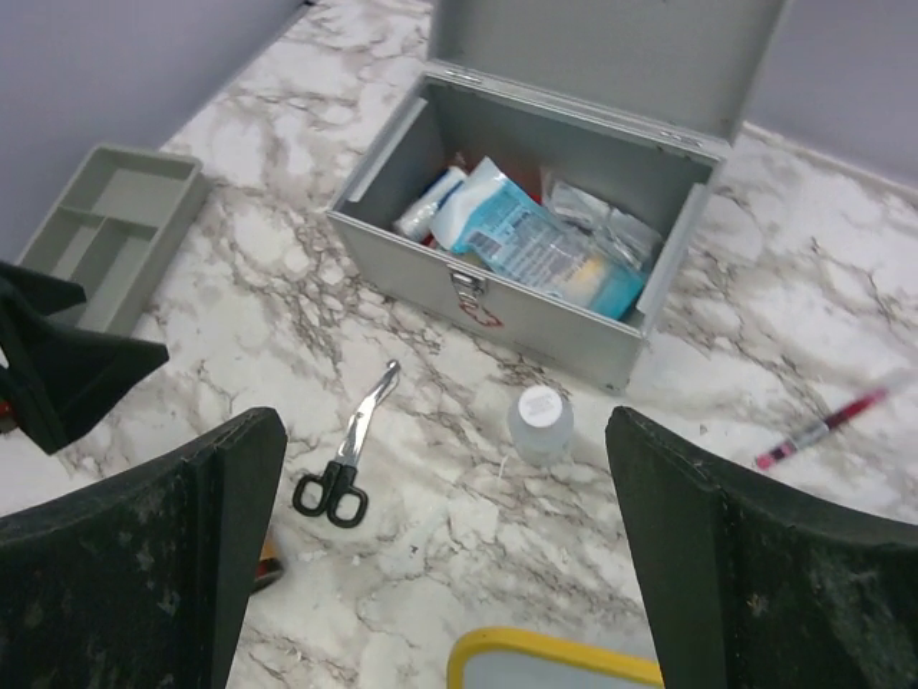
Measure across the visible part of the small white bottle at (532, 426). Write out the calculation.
Real size: about 4.4 cm
Opposite edges: (508, 426), (573, 426)
Apparent size = 573 - 508 = 65 px
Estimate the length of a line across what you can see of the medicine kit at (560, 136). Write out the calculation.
Real size: about 25.2 cm
Opposite edges: (421, 76), (706, 200)
Apparent size = sqrt((706 - 421)^2 + (200 - 76)^2) = 311 px
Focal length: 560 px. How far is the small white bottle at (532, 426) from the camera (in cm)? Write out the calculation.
Depth = focal length * real size / apparent size = 560 * 4.4 / 65 = 37.9 cm
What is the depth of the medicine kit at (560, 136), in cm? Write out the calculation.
Depth = focal length * real size / apparent size = 560 * 25.2 / 311 = 45.4 cm
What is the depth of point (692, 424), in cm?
44.4
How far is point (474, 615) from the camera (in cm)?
41.1
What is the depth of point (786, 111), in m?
0.525
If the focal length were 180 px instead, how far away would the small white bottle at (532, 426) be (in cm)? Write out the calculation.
Depth = focal length * real size / apparent size = 180 * 4.4 / 65 = 12.2 cm
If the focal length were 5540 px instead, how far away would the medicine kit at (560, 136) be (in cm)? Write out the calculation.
Depth = focal length * real size / apparent size = 5540 * 25.2 / 311 = 448.9 cm
